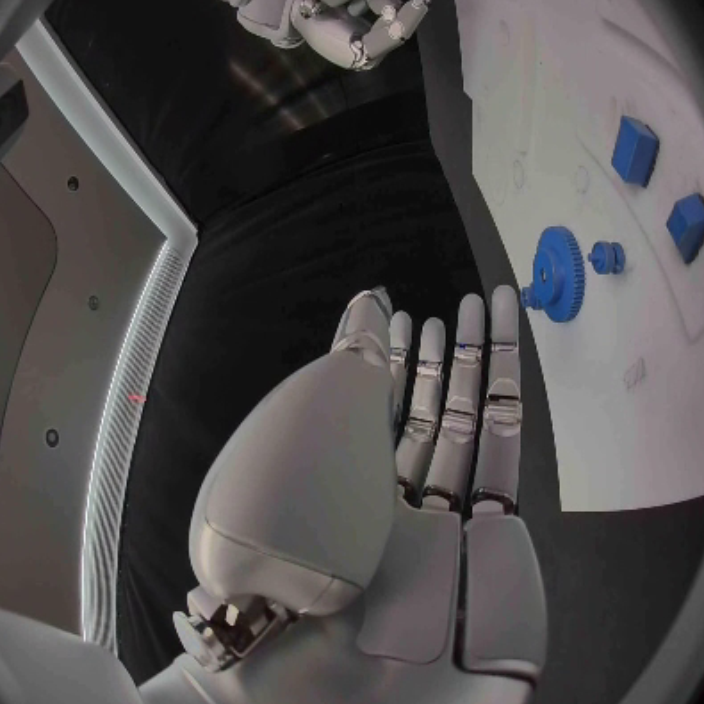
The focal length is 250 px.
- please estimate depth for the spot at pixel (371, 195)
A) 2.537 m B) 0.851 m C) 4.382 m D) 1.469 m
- B) 0.851 m
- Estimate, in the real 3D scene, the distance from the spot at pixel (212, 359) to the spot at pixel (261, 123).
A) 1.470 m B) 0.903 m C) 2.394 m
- B) 0.903 m
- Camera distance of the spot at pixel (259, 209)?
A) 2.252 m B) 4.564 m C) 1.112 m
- C) 1.112 m
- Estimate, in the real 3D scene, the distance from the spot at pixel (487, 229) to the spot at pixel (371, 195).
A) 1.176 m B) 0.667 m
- B) 0.667 m
